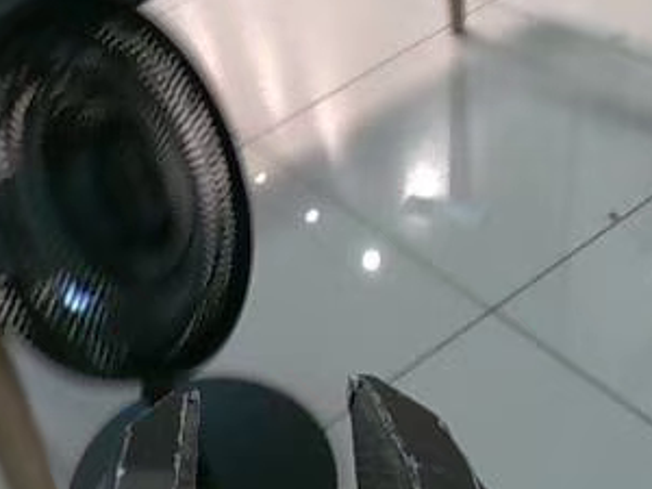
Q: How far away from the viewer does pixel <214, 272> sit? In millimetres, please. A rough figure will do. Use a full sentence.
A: Relative to the camera, pixel <214, 272> sits at a depth of 744 mm.
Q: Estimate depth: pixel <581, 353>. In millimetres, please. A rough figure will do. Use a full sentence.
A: Looking through the camera, pixel <581, 353> is about 1043 mm away.
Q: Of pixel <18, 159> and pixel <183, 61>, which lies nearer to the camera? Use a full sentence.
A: In the depth comparison of pixel <18, 159> and pixel <183, 61>, the closer one is pixel <18, 159>.
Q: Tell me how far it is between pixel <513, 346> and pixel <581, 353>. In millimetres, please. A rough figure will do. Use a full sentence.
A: Pixel <513, 346> and pixel <581, 353> sit about 73 mm from each other.
